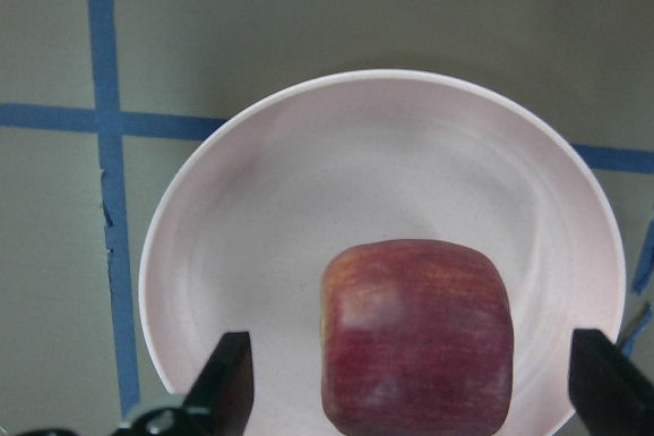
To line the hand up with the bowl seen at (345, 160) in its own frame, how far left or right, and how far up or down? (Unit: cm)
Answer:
left: 2.3cm / up: 4.8cm
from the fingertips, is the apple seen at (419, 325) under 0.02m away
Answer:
yes
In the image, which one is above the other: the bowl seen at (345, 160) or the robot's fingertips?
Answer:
the bowl seen at (345, 160)
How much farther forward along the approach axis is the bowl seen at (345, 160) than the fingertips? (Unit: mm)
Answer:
66mm
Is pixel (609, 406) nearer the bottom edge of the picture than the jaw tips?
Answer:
yes
